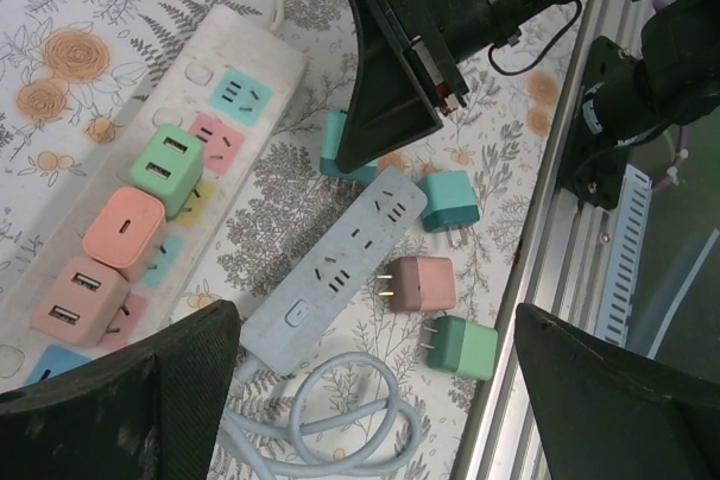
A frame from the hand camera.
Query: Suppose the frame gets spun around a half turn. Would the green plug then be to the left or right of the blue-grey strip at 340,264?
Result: right
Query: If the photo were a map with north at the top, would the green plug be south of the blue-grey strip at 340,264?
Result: no
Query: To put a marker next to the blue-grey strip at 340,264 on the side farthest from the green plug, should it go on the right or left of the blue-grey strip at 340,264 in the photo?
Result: right
